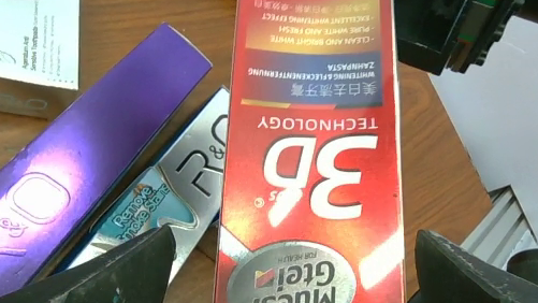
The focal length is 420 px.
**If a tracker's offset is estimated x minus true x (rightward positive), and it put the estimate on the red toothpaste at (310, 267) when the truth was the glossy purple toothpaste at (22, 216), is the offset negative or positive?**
Positive

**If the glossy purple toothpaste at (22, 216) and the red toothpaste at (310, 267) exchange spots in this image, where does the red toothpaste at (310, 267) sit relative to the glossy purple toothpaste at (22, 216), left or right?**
Left

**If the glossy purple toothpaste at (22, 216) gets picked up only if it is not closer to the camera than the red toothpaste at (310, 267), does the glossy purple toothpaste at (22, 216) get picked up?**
Yes

